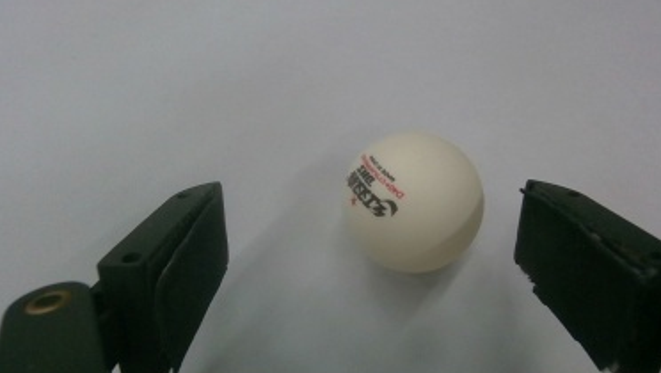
How far is point 343,246 from me, looking through this camera?
Answer:
12.5 centimetres
How much depth separates point 576,244 from point 150,123?
Answer:
7.5 centimetres
Give me the direct distance from point 171,235 to the white ball near 413,201.
Answer:
5.4 centimetres
Which one's nearer, point 278,301 or the white ball near 413,201?
Answer:
The white ball near 413,201
Which is closer to where the photo was taken from, point 171,235 or point 326,190?
Answer:
Point 171,235
What is the depth value of point 251,206?
Answer:
12.9 centimetres
What's the 3D distance point 326,190 to point 251,206?
Answer:
2.6 centimetres
